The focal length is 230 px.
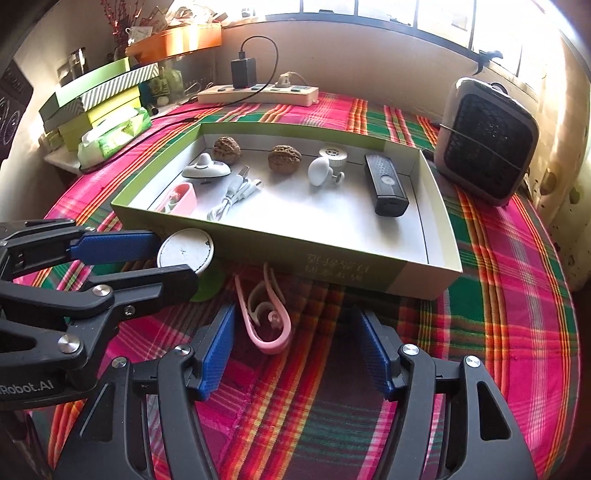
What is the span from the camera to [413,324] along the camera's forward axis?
0.119 meters

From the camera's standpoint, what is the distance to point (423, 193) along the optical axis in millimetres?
170

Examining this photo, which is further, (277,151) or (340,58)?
(340,58)

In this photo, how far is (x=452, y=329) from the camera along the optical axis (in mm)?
114

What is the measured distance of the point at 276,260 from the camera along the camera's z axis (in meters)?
0.127

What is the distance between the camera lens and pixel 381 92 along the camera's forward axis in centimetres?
42.2

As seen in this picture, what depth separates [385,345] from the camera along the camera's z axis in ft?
0.254

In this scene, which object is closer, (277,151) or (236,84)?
(277,151)

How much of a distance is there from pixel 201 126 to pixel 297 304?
0.724 feet

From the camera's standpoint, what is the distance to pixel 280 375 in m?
0.104

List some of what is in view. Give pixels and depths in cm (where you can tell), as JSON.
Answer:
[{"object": "pink clip", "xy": [264, 325], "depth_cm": 12.0}, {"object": "shallow green box", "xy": [355, 268], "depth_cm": 11.6}, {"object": "small heater", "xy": [488, 155]}, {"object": "power strip", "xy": [259, 94], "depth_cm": 35.8}]

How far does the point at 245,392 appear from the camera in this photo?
97mm

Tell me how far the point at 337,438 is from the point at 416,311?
3.48 inches

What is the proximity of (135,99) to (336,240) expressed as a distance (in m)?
0.547

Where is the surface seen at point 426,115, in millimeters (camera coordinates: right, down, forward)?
(322, -322, 414)

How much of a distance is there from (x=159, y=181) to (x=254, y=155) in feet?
0.335

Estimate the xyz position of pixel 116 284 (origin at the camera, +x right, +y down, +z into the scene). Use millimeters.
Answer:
(-67, 14, 67)

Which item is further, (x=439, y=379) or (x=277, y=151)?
(x=277, y=151)
